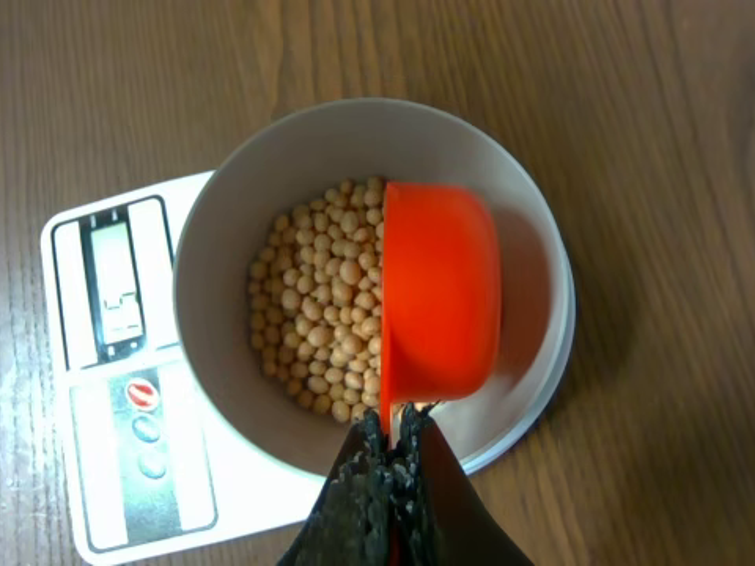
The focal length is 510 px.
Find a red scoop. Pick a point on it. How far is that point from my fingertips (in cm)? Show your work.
Where the fingertips would meet: at (377, 467), depth ≈ 9.5 cm
Red scoop: at (441, 244), depth ≈ 12.5 cm
Forward = object depth - fingertip depth = 12.5 - 9.5 = 3.0 cm
Right of the fingertips ≈ 1.5 cm
Down from the fingertips ≈ -4.4 cm
Total distance = √(forward² + right² + down²) = √(3.0² + 1.5² + (-4.4)²) = 5.5 cm
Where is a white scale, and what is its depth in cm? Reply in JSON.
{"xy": [175, 488], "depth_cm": 20.2}
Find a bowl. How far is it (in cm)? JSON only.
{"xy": [357, 139], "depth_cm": 18.0}
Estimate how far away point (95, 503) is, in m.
0.204
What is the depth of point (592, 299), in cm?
23.8
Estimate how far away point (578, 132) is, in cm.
25.5
